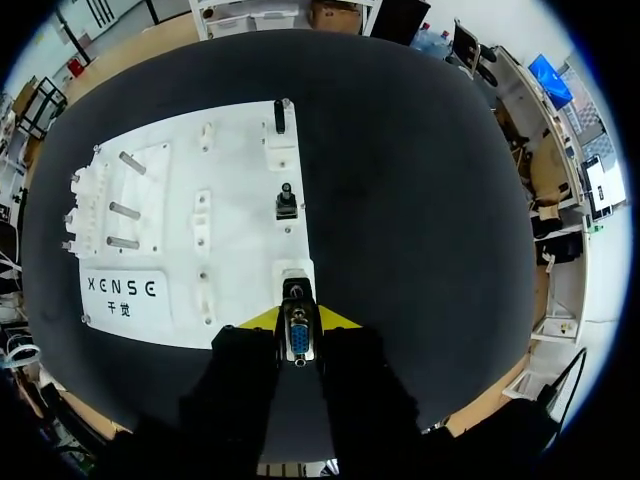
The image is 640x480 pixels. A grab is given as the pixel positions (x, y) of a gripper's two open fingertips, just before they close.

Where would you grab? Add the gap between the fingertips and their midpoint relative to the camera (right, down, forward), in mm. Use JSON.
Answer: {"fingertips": [[264, 209], [309, 208]], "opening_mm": 38, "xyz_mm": [-18, -21, 177]}

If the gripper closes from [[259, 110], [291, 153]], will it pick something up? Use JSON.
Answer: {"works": true}

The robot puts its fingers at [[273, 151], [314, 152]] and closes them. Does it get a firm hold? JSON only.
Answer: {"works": false, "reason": "slips"}

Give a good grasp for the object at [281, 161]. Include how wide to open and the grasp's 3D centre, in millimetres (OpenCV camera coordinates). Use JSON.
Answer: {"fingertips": [[255, 132], [305, 129]], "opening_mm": 45, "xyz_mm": [-25, -93, 172]}

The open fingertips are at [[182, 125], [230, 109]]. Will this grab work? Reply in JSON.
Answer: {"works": false, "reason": "misses"}

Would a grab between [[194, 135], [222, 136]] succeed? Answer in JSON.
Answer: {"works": true}

